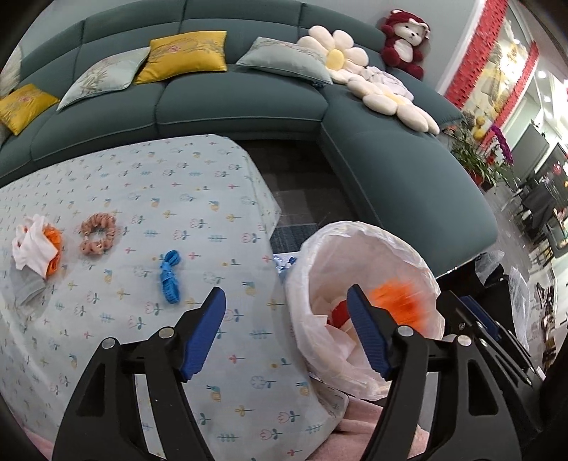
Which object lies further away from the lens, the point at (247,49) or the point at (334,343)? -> the point at (247,49)
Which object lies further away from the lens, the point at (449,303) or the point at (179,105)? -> the point at (179,105)
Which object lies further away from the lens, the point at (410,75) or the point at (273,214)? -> the point at (410,75)
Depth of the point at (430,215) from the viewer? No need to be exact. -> about 0.51 metres
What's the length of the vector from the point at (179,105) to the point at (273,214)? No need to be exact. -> about 0.55 metres
